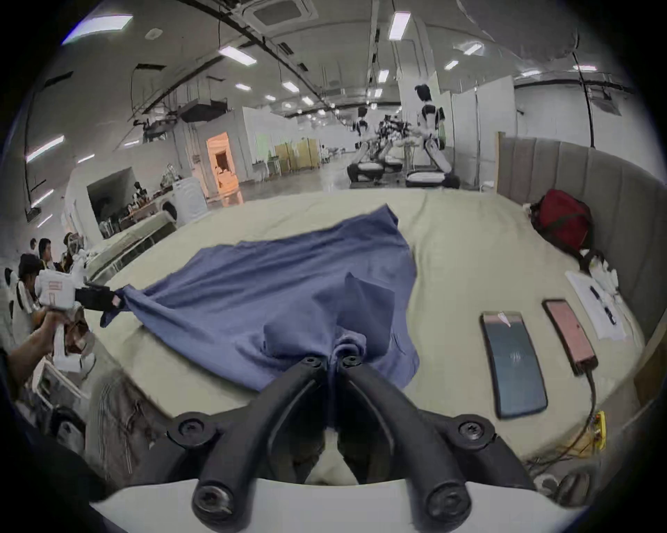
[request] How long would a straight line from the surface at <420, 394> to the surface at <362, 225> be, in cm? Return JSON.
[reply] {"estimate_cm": 36.5}
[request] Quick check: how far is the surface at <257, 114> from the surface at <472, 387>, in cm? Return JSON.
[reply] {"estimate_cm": 856.1}
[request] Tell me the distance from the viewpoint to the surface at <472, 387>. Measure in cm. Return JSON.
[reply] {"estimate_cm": 15.9}
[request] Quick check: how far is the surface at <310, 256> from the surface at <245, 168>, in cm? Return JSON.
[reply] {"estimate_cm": 747.3}
